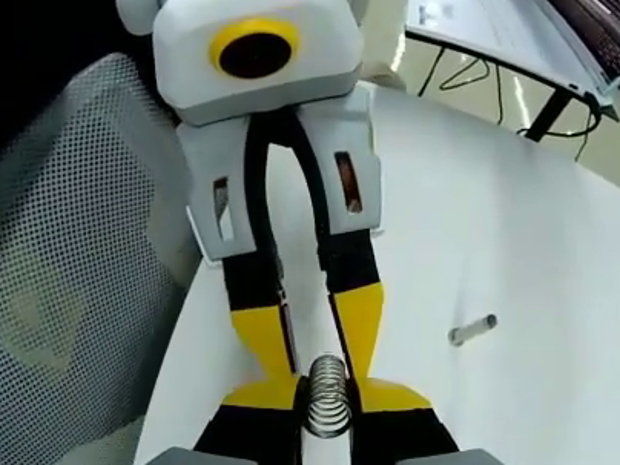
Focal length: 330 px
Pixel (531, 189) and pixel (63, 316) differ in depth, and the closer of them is pixel (63, 316).
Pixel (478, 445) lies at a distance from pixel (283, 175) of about 12.6 inches.
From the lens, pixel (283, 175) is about 12.9 inches away.
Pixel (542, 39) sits 11.1 inches from the camera.
